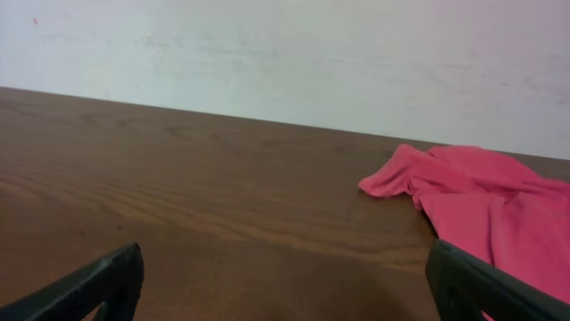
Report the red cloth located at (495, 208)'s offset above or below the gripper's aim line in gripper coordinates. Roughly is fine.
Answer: down by 12 centimeters
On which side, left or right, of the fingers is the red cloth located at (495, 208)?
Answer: right
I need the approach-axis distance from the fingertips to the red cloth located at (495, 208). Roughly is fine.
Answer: approximately 21 centimeters
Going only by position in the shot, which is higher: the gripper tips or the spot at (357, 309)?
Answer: the gripper tips
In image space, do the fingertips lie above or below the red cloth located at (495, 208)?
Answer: below
